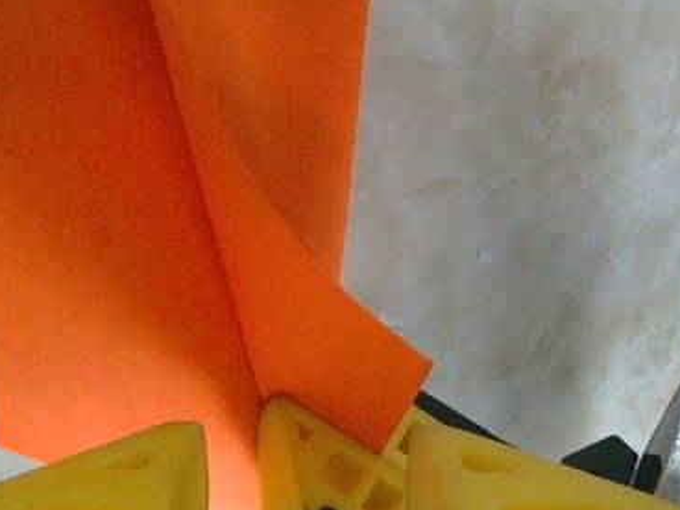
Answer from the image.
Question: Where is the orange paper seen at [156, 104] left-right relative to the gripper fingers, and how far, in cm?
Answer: left 3.3

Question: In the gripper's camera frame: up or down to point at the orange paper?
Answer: up

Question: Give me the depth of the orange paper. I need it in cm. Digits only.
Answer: 15.6

